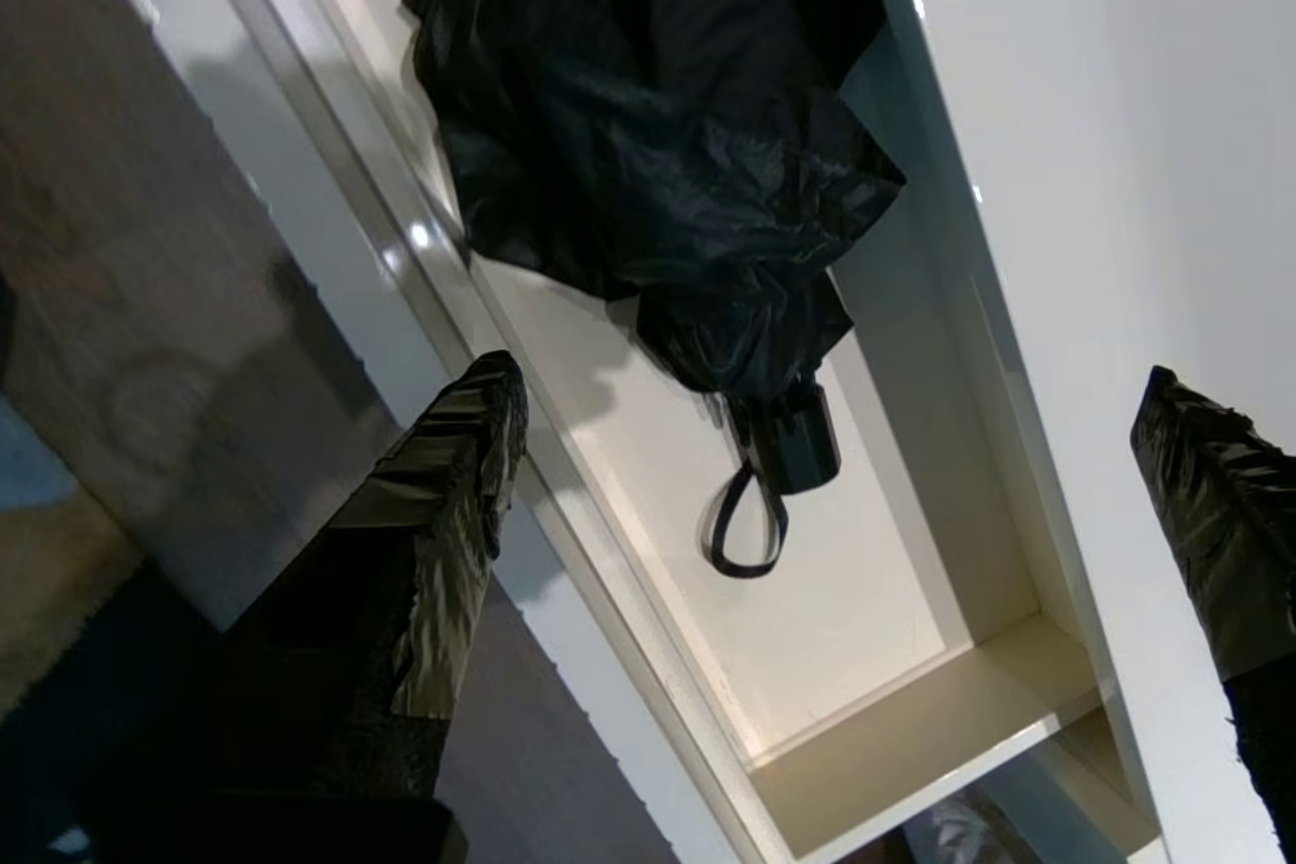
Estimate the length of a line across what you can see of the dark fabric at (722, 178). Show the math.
True size: about 15.3 cm
Endpoints: (453, 178), (902, 178)
Apparent size = 902 - 453 = 449 px
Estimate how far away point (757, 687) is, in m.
0.432
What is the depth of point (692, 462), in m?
0.384
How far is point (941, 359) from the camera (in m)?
0.401
